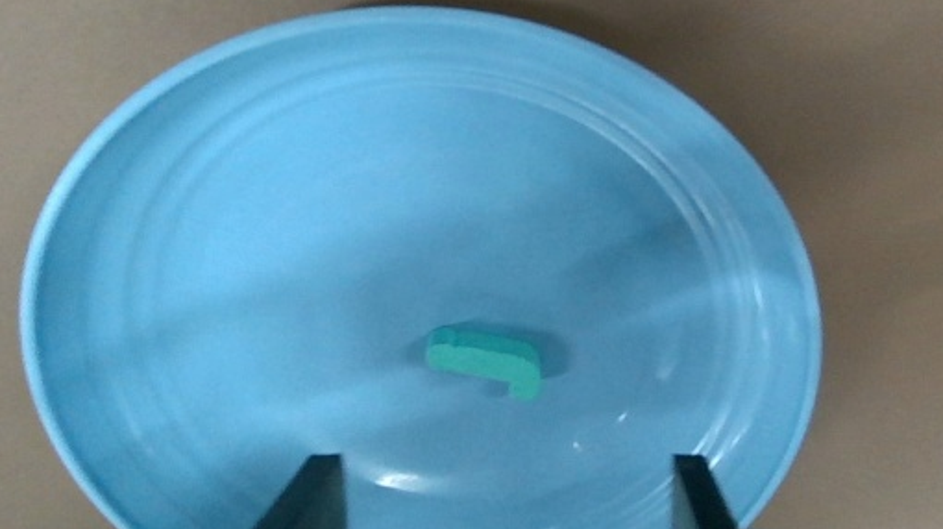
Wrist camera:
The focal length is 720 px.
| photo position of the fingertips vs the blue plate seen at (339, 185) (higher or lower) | Lower. |
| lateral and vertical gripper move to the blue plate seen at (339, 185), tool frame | Left: 4 centimetres and up: 7 centimetres. |
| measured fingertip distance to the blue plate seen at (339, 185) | 8 centimetres. |
